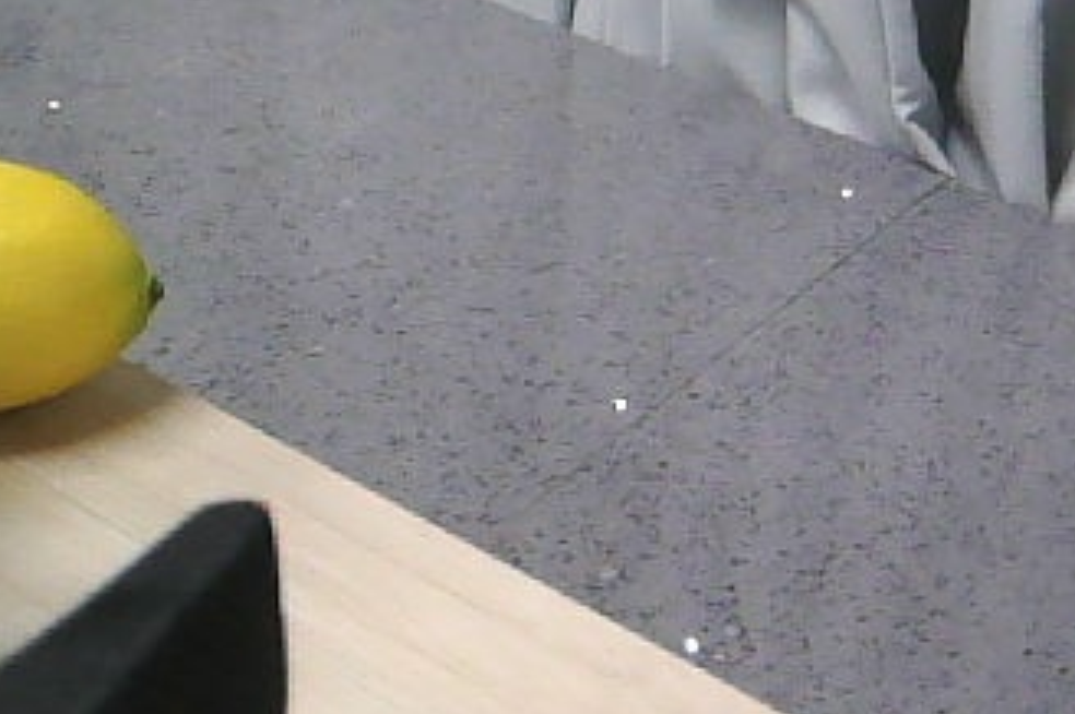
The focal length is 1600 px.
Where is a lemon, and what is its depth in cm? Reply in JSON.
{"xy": [21, 293], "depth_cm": 38.2}
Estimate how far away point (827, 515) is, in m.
0.458
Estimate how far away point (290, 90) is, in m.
0.650
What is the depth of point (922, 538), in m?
0.456
